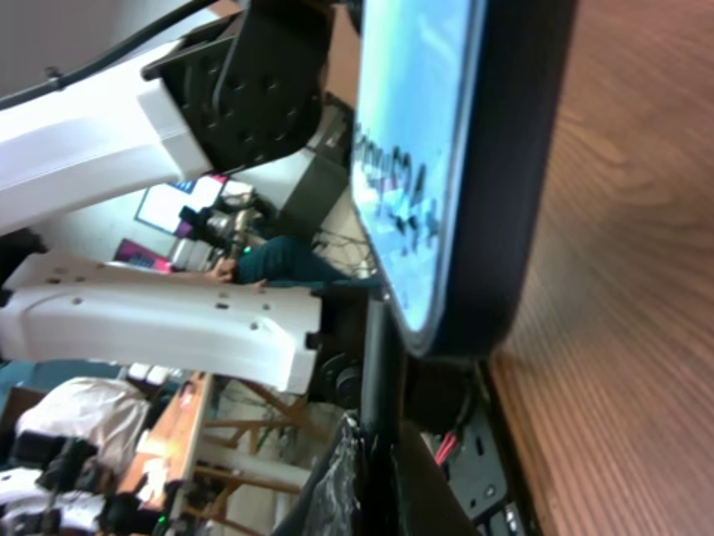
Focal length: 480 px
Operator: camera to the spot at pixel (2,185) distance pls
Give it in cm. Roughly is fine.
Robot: Around 25 centimetres
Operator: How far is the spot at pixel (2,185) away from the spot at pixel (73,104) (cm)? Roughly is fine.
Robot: Around 6 centimetres
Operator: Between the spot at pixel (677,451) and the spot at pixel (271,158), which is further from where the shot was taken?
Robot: The spot at pixel (677,451)
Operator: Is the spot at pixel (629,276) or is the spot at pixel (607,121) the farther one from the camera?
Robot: The spot at pixel (607,121)
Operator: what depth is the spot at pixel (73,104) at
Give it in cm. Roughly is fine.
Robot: Around 23 centimetres
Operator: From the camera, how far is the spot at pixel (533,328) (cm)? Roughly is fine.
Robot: Around 40 centimetres
